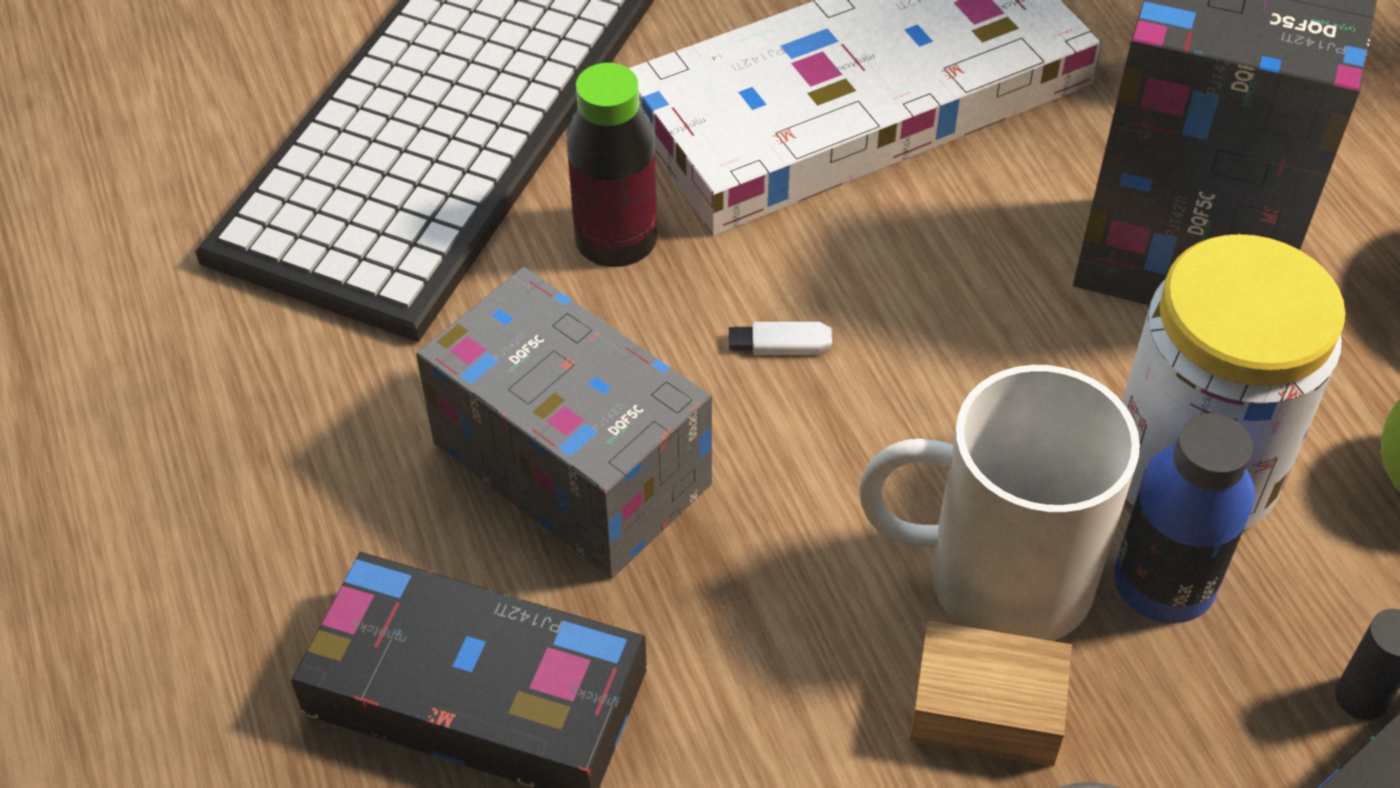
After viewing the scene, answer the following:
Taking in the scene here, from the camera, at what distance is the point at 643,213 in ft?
3.093

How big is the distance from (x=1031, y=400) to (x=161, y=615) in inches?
15.74

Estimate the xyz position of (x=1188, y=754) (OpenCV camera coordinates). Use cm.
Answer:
(20.9, 15.4, 79.5)

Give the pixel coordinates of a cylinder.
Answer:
[1372, 669]

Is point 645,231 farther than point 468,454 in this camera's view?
Yes

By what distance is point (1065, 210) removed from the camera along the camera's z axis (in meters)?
0.989

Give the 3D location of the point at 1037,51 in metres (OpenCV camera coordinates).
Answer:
(0.185, -0.187, 1.017)

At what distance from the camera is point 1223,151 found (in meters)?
0.854

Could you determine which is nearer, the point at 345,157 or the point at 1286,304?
the point at 1286,304

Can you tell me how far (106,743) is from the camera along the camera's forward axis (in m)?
0.800

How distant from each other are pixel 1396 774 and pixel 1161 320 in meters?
0.208

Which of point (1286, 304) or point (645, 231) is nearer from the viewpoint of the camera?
point (1286, 304)

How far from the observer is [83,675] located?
2.690 ft

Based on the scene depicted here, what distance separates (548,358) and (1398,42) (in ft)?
1.823

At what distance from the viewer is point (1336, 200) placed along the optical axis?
39.09 inches

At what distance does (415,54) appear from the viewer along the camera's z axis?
1.040 meters

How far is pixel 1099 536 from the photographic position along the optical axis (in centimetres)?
77.0

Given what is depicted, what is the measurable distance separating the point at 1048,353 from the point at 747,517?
0.594ft
